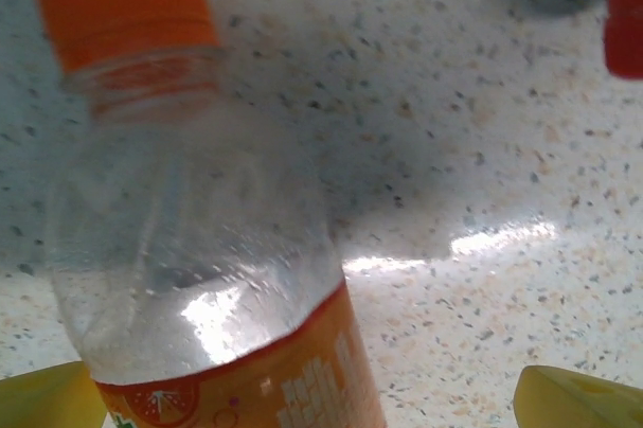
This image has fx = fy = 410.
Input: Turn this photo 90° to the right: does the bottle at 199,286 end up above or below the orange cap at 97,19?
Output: Below
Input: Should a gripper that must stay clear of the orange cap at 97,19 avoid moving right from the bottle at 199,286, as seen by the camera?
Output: No
